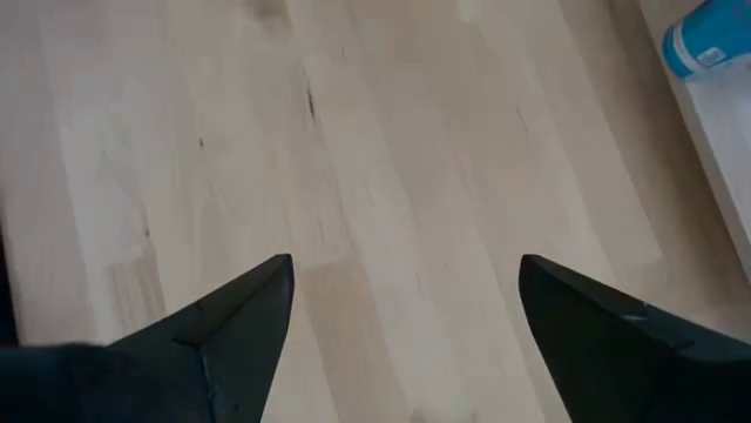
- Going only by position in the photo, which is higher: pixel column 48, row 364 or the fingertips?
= the fingertips
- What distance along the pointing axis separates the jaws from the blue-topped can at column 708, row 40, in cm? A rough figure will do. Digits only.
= 19
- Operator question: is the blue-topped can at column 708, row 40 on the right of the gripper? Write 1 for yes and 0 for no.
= 1
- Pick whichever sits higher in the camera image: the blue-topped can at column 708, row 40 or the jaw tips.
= the blue-topped can at column 708, row 40
